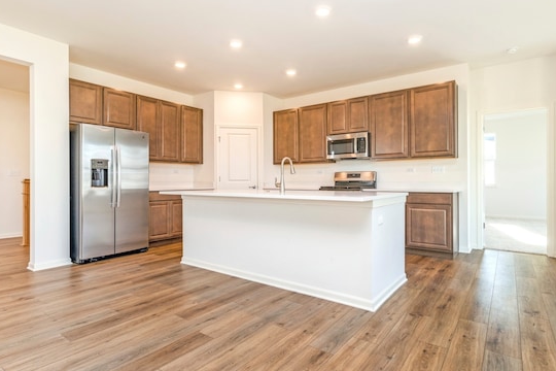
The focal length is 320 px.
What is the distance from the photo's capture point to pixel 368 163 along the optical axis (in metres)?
5.44

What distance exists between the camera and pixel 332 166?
19.3 feet

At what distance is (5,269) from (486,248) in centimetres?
644

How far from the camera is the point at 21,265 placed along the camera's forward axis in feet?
13.0

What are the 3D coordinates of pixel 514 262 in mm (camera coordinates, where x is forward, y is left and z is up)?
(3918, -3012, -977)

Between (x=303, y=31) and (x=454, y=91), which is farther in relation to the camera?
(x=454, y=91)

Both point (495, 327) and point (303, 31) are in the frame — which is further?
point (303, 31)

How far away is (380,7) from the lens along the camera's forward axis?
3084 millimetres

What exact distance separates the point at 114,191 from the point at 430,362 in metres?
4.12

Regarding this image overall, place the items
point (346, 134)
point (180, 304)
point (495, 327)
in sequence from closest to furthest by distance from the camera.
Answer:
point (495, 327), point (180, 304), point (346, 134)

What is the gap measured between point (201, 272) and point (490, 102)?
4.72 meters

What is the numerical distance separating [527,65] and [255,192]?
4.23 meters

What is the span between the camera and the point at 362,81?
17.7ft

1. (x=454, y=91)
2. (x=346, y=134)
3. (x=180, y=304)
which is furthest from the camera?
(x=346, y=134)

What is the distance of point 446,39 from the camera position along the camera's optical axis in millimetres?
3767

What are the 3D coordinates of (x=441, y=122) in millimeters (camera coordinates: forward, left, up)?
(4426, -2304, 890)

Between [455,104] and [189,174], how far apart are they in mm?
4742

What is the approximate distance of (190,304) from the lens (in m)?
2.67

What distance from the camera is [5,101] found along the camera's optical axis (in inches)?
238

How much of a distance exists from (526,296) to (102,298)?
12.5 feet

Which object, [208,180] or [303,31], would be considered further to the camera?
[208,180]

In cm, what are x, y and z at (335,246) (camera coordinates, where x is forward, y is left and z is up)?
(274, -50, -54)

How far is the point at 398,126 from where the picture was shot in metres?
4.78
